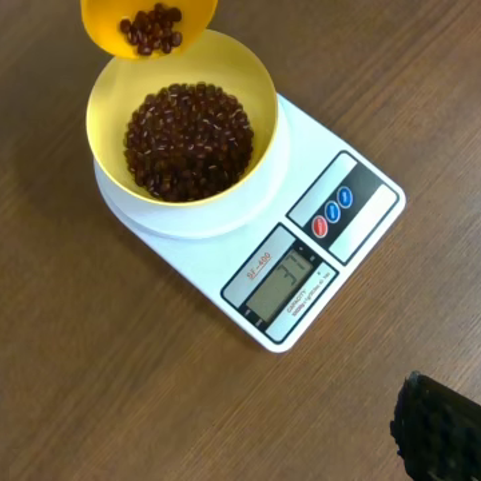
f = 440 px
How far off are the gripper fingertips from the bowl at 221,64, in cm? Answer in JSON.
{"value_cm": 25.3}
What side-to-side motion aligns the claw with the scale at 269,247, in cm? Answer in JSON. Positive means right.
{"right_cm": 4.8}
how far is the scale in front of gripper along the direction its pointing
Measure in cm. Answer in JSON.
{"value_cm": 20.5}
